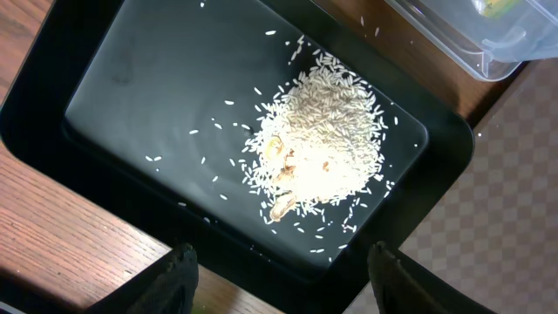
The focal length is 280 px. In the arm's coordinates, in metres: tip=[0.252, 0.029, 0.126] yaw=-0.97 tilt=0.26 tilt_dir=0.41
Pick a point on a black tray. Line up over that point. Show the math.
Black tray: pixel (76, 153)
Where the gripper would land: (271, 167)
Error right in the image ≈ -0.151 m
Error up in the image ≈ 0.011 m
Image right, in the arm's axes = (cos(yaw), sin(yaw)) = (cos(-0.97), sin(-0.97)) = (0.565, -0.825)
Image up, in the arm's axes = (-sin(yaw), cos(yaw)) = (0.825, 0.565)
Move = error right * image right + error up * image up = -0.151 * (0.565, -0.825) + 0.011 * (0.825, 0.565) = (-0.076, 0.131) m
Target = tip + move = (0.252, 0.029) + (-0.076, 0.131) = (0.176, 0.160) m
Distance to move = sqrt((-0.076)^2 + 0.131^2) = 0.151 m
Lined up already (within 0.02 m)? 0.151 >= 0.02, so no
